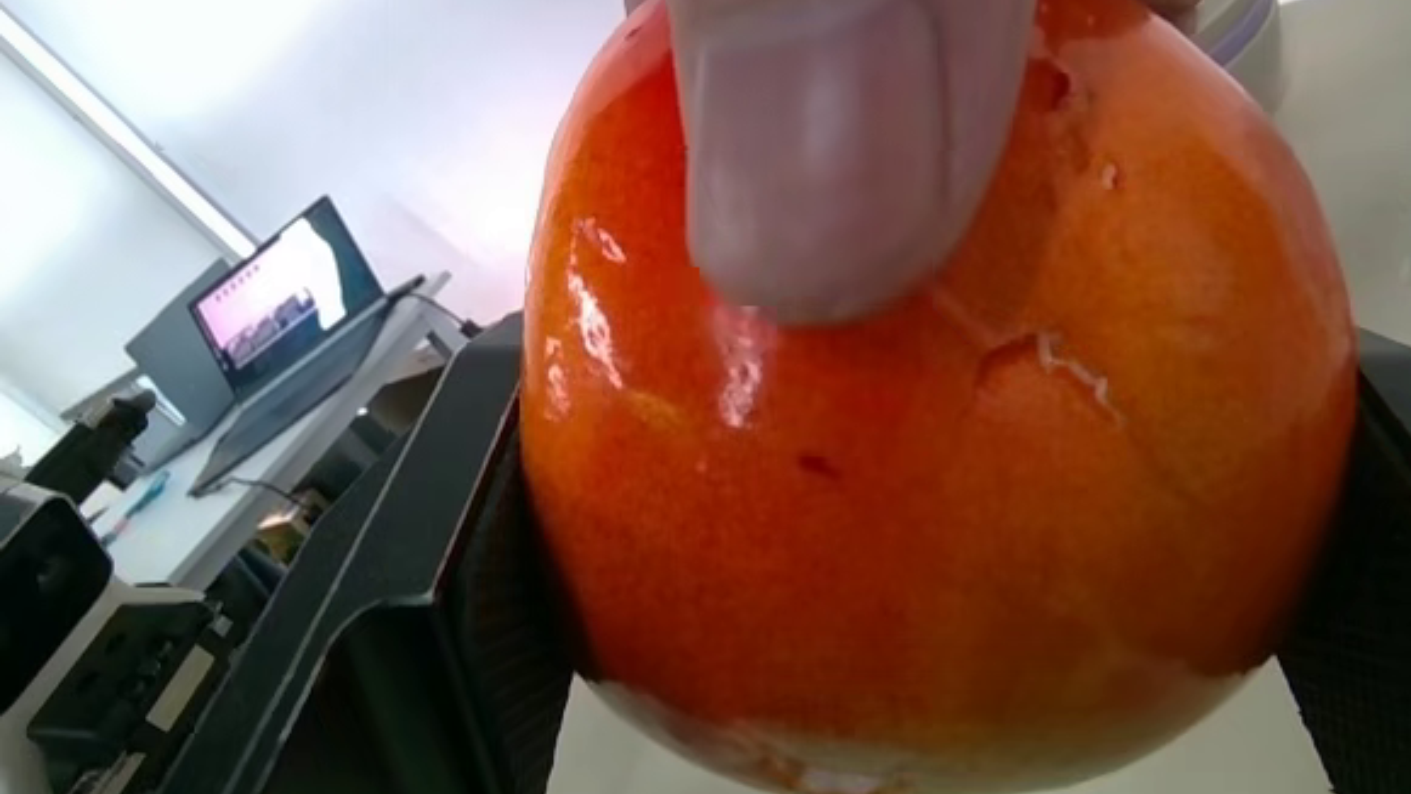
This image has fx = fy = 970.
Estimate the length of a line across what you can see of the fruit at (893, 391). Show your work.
Real span ≈ 5.8 cm
Edges: (522, 425), (1354, 350)
Apparent span = √((1354 - 522)² + (425 - 350)²) = 835 px
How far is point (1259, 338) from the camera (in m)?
0.061
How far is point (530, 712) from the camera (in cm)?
6.8
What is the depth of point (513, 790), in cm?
6.5
